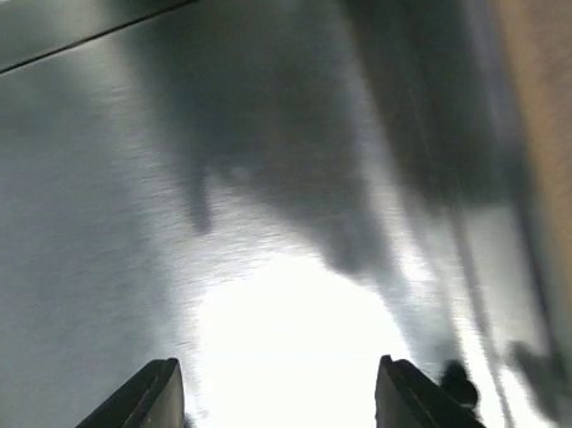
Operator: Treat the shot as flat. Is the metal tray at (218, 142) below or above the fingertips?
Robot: above
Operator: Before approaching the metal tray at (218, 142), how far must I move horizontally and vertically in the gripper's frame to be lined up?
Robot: left by 15 mm, then up by 36 mm
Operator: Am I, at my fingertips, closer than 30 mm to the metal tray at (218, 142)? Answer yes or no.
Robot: no
